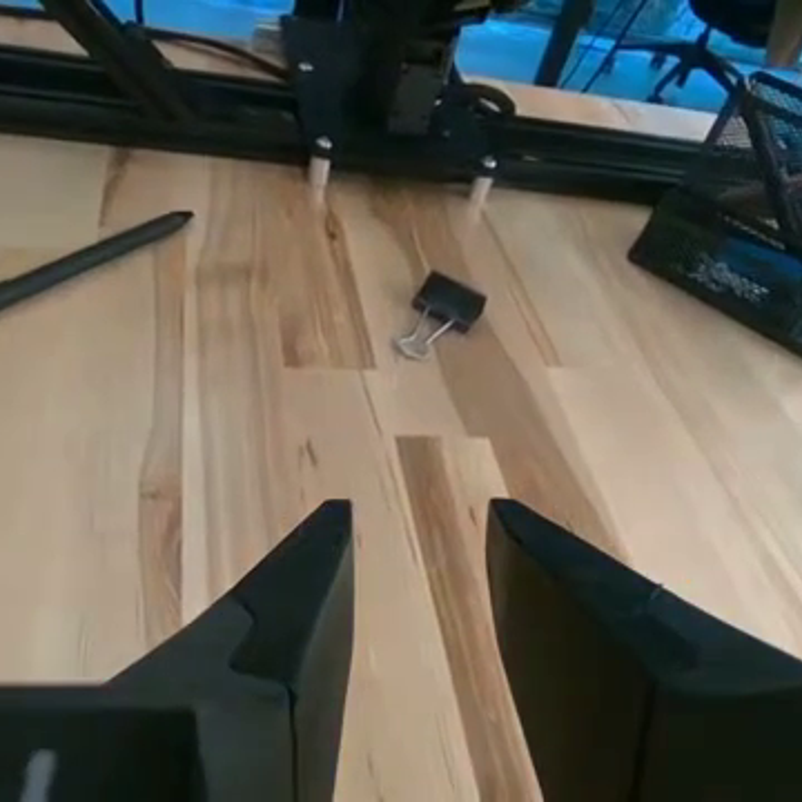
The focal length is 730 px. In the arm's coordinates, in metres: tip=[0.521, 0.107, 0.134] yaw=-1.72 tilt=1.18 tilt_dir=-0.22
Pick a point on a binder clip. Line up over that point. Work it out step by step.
Binder clip: pixel (442, 310)
Where the gripper would land: below the image
Offset right in the image ≈ 0.048 m
Offset up in the image ≈ 0.230 m
Image right, in the arm's axes = (cos(yaw), sin(yaw)) = (cos(-1.72), sin(-1.72)) = (-0.149, -0.989)
Image up, in the arm's axes = (-sin(yaw), cos(yaw)) = (0.989, -0.149)
Move = offset right · image right + offset up · image up = 0.048 · (-0.149, -0.989) + 0.230 · (0.989, -0.149) = (0.220, -0.082) m
Target = tip + move = (0.521, 0.107) + (0.220, -0.082) = (0.741, 0.025) m
Length of the move = √(0.220² + (-0.082)²) = 0.235 m
Lined up already (within 0.02 m)? 0.235 ≥ 0.02, so no
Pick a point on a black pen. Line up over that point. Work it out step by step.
Black pen: pixel (59, 272)
Where the gripper would land: below the image
Offset right in the image ≈ -0.131 m
Offset up in the image ≈ 0.210 m
Image right, in the arm's axes = (cos(yaw), sin(yaw)) = (cos(-1.72), sin(-1.72)) = (-0.149, -0.989)
Image up, in the arm's axes = (-sin(yaw), cos(yaw)) = (0.989, -0.149)
Move = offset right · image right + offset up · image up = -0.131 · (-0.149, -0.989) + 0.210 · (0.989, -0.149) = (0.227, 0.098) m
Target = tip + move = (0.521, 0.107) + (0.227, 0.098) = (0.748, 0.205) m
Length of the move = √(0.227² + 0.098²) = 0.247 m
Lined up already (within 0.02 m)? 0.247 ≥ 0.02, so no
